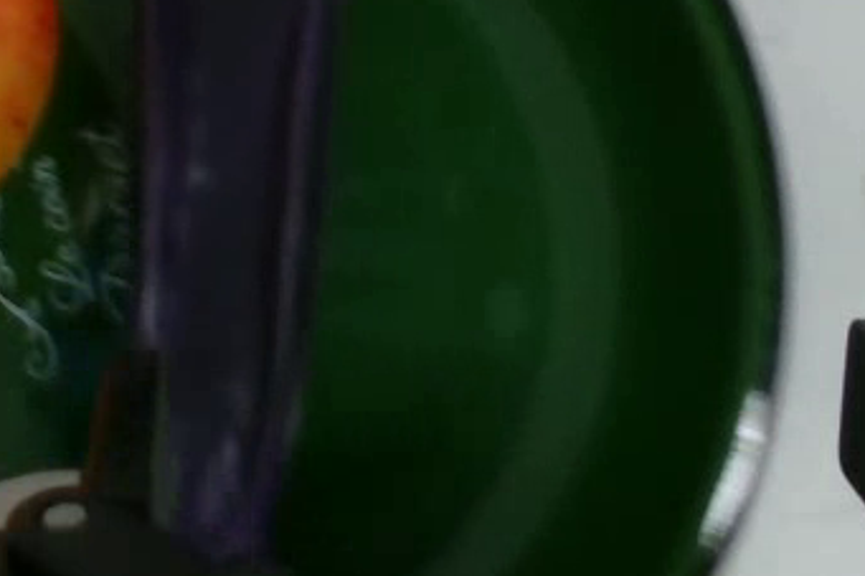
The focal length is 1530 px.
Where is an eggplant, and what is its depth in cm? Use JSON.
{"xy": [234, 107], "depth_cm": 25.3}
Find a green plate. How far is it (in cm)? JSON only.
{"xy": [579, 237], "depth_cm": 27.4}
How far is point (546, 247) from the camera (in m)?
0.276
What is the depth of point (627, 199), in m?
0.271
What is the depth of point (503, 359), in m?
0.273
